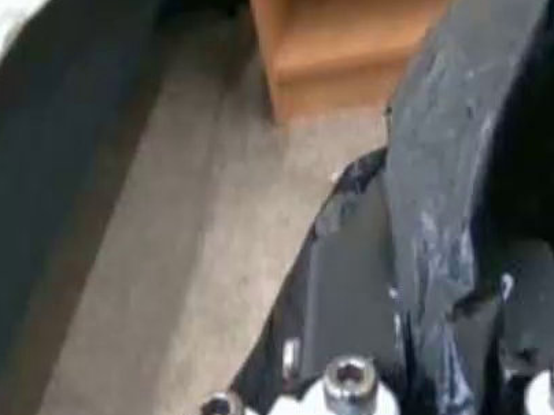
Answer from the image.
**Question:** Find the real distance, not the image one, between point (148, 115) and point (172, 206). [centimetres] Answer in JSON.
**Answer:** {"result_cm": 22.7}

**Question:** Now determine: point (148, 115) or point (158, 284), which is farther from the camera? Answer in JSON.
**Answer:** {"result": "point (148, 115)"}

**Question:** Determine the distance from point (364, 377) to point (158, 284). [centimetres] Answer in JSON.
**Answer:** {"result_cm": 76.8}

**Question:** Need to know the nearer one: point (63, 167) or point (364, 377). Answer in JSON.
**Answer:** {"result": "point (364, 377)"}

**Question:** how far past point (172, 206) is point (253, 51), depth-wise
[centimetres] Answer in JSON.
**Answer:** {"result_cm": 24.7}

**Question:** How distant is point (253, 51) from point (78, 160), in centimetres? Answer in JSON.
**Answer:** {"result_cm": 58.0}

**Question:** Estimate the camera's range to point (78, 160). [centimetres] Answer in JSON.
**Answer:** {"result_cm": 65.9}

